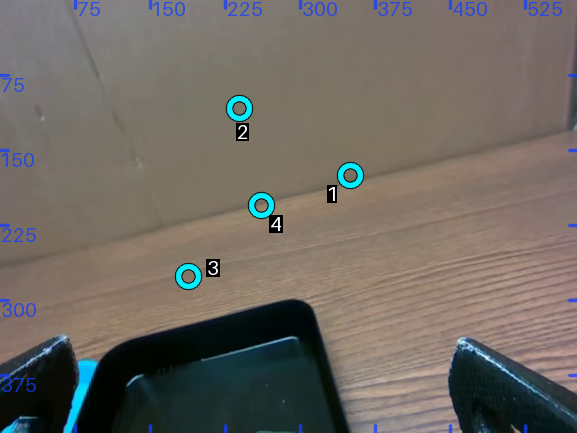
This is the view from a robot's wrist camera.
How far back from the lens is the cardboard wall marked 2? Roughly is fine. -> 22 inches
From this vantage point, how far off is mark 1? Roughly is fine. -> 25 inches
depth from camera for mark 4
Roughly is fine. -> 25 inches
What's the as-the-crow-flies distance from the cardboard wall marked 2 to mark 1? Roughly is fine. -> 8 inches
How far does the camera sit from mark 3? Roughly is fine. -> 19 inches
